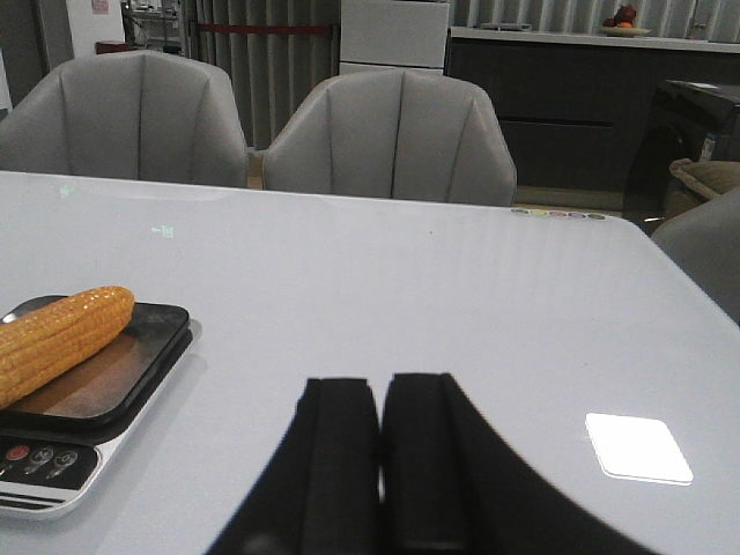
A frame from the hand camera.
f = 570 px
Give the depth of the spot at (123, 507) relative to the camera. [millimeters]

323 mm

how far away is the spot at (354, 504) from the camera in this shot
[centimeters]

8.5 cm

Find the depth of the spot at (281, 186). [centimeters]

108.4 cm

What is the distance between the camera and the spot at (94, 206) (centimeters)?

78.7 cm

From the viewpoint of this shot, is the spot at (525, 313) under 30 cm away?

nope

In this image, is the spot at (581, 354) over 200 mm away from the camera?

yep

